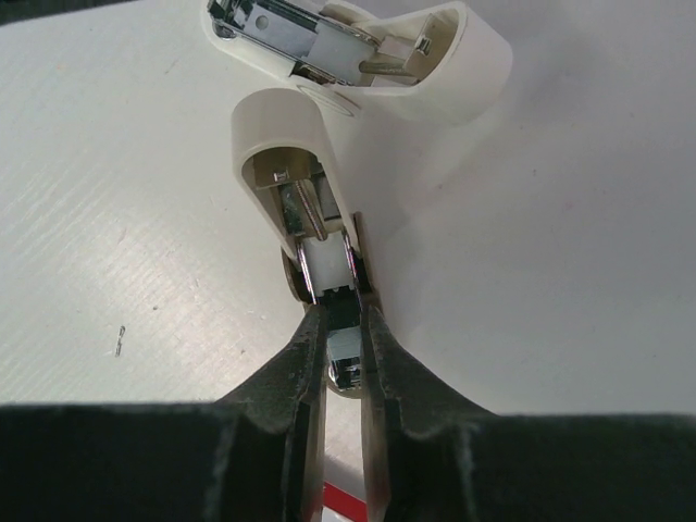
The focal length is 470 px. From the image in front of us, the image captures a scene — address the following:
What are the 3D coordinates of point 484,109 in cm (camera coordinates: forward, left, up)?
(10.0, -2.9, 3.3)

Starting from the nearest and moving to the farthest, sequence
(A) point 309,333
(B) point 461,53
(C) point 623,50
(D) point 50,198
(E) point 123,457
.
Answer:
(E) point 123,457 < (B) point 461,53 < (A) point 309,333 < (C) point 623,50 < (D) point 50,198

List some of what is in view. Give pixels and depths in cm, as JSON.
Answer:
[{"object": "white stapler", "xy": [294, 141], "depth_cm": 9.7}]

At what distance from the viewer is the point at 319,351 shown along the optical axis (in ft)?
0.340

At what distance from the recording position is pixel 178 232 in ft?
0.570

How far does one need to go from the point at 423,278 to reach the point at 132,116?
0.397ft

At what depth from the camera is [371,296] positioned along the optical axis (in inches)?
6.11

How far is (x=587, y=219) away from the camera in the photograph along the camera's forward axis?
162mm

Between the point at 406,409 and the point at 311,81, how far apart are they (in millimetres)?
114

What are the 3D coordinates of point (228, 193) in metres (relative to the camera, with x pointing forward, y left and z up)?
(0.170, 0.043, 0.025)

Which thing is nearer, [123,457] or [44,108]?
[123,457]

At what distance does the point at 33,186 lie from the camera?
17.6 cm

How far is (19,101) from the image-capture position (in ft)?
0.563

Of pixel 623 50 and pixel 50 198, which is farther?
pixel 50 198

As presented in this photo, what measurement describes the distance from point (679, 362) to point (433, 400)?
139mm

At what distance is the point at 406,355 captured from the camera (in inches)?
4.00

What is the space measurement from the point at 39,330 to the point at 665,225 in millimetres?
236

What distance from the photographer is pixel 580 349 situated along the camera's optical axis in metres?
0.168
